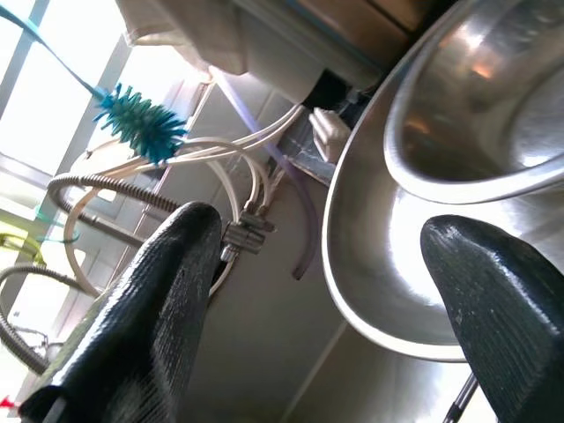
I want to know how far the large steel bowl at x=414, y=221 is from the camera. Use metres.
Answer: Around 0.178 m
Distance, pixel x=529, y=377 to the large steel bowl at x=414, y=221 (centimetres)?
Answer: Around 12.1 cm
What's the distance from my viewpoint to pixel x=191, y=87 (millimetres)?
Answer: Around 548 mm
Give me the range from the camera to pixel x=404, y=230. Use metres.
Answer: Around 0.182 m
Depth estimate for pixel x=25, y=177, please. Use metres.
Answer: Around 0.577 m
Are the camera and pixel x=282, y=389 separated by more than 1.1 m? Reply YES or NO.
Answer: NO
